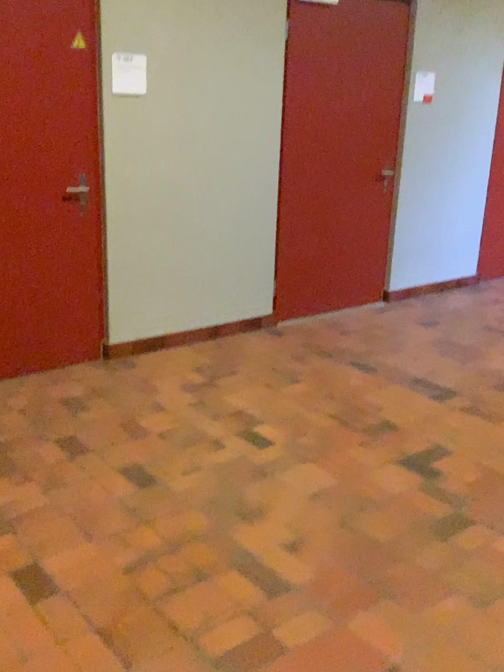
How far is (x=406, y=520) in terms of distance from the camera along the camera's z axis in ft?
9.37

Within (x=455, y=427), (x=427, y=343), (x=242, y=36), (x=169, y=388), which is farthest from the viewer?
(x=427, y=343)

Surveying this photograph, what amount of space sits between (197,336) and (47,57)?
1.86 meters

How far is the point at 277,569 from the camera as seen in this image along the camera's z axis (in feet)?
8.12

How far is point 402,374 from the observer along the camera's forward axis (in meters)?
4.21

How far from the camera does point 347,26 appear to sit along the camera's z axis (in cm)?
485

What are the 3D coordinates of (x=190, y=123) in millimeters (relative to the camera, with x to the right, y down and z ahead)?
(-360, -1243, 4322)

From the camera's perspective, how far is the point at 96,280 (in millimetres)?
4235

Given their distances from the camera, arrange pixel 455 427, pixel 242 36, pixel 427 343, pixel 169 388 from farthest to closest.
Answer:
pixel 427 343 > pixel 242 36 > pixel 169 388 > pixel 455 427

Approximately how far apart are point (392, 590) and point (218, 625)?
23.3 inches

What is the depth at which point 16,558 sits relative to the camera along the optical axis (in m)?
2.48

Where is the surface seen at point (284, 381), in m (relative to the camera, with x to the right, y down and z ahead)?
(0.18, 0.25, 4.10)

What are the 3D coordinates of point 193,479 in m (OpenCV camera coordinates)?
(-0.24, 0.58, 3.05)

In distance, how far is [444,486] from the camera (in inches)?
123

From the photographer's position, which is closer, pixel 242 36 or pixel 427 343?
pixel 242 36

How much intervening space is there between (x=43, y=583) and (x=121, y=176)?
245cm

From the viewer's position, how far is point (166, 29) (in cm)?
406

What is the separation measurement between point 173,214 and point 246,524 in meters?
2.25

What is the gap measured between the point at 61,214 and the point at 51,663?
2540 millimetres

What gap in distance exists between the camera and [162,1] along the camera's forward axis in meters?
4.00

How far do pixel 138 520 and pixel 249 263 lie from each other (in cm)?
248

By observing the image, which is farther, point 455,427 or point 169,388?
point 169,388
